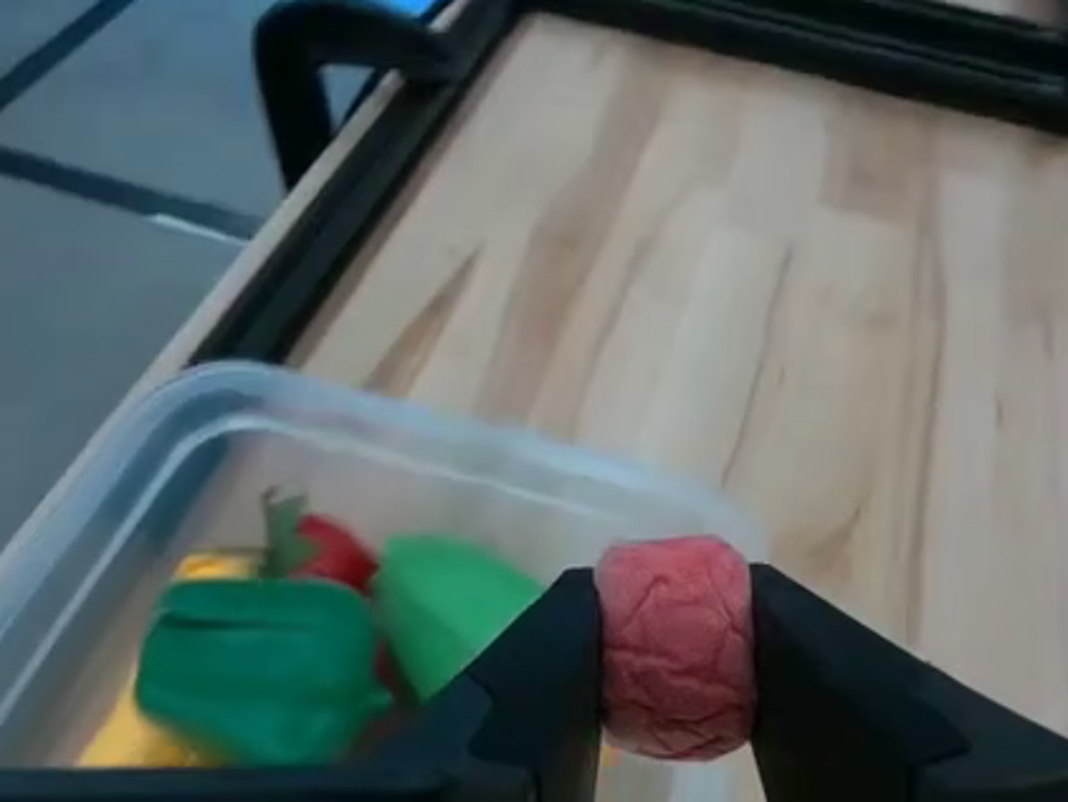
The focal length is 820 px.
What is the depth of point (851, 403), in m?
0.325
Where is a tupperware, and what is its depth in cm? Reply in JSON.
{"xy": [153, 545], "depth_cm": 22.3}
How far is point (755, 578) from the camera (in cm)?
10.1
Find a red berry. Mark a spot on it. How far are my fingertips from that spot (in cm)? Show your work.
Where the fingertips would meet: at (665, 605), depth ≈ 11.0 cm
Red berry: at (676, 646), depth ≈ 9.4 cm
Forward = object depth - fingertip depth = 9.4 - 11.0 = -1.6 cm
Right of the fingertips ≈ 0.0 cm
Down from the fingertips ≈ 0.2 cm
Straight-line distance = sqrt(forward^2 + right^2 + down^2) = sqrt((-1.6)^2 + 0.0^2 + 0.2^2) = 1.6 cm
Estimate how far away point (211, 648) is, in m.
0.185
